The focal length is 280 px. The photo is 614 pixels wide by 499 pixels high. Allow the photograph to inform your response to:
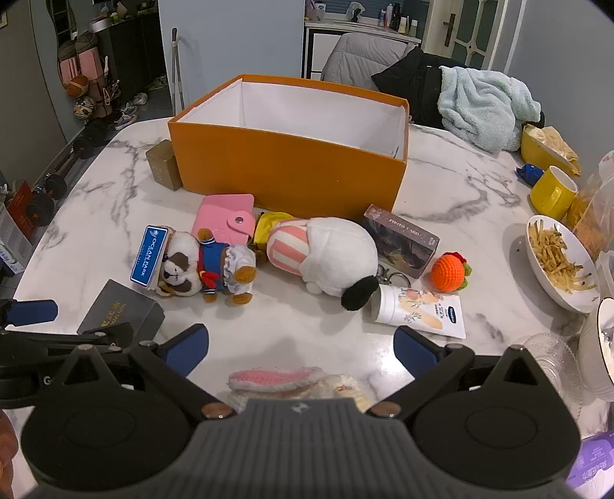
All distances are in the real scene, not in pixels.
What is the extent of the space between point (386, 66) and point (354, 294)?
849 millimetres

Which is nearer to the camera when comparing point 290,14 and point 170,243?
point 170,243

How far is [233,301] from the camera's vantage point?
10.71 inches

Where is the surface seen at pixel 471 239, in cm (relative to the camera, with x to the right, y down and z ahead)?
(24.9, -2.8, 37.1)

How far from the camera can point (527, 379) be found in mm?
62

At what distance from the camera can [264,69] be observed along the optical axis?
62.26 inches

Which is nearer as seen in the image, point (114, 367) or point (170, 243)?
point (114, 367)

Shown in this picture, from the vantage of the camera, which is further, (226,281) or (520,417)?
(226,281)

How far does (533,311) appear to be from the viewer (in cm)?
30.0

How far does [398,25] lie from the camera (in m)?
1.507

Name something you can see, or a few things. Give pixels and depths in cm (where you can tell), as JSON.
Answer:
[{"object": "pink snap-button wallet", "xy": [226, 220], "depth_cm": 34.1}, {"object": "big orange cardboard box", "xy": [291, 168], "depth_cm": 31.6}, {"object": "black ear", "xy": [360, 293], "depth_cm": 26.0}, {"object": "yellow mug", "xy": [553, 193]}, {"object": "white tube", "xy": [414, 313], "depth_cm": 27.1}, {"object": "blue sailor suit", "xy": [205, 266], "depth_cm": 26.7}]

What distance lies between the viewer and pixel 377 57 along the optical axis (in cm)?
75.1

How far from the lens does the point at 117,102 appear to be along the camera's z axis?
6.881 ft

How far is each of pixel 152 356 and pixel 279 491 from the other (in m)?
0.062

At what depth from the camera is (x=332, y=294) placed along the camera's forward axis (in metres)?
0.283

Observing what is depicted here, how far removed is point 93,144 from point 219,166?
92.00 inches

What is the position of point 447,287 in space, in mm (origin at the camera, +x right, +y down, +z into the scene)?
(164, 32, 296)

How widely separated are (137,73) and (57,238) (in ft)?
10.069
